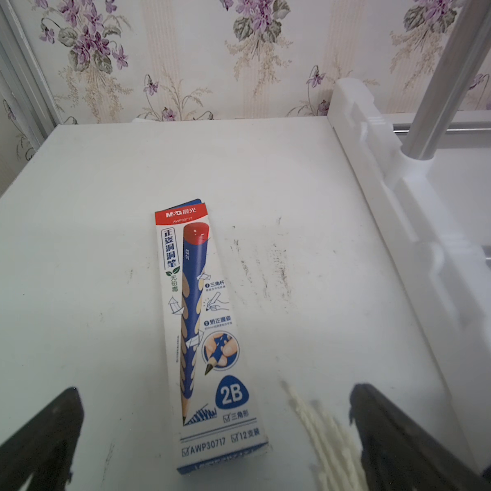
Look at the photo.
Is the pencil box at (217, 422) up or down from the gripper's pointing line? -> Down.
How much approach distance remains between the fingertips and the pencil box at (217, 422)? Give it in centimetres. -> Approximately 2.7 cm.
